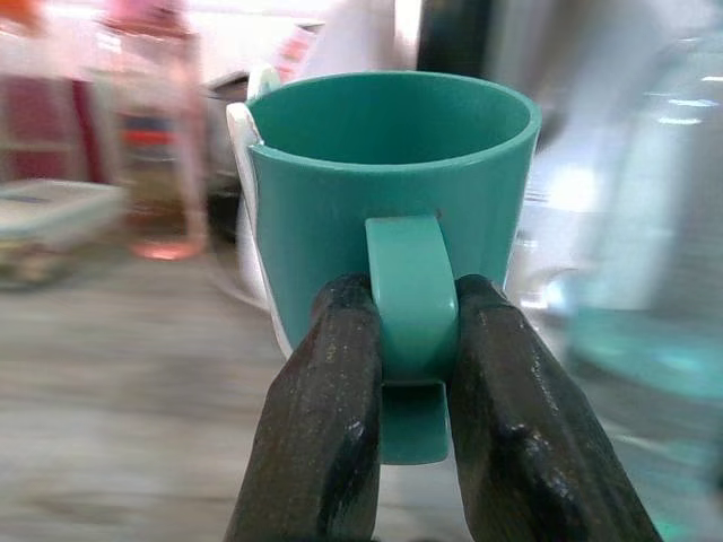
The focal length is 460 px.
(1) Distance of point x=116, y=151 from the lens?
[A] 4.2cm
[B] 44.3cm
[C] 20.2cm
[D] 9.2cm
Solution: B
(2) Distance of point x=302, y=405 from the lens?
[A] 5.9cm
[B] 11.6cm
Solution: A
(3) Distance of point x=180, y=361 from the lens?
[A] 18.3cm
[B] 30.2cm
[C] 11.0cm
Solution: B
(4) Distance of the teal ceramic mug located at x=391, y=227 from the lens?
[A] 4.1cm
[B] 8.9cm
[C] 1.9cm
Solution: B
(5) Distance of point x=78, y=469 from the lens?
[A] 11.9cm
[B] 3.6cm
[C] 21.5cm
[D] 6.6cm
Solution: C
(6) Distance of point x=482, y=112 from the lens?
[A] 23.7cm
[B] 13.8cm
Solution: B
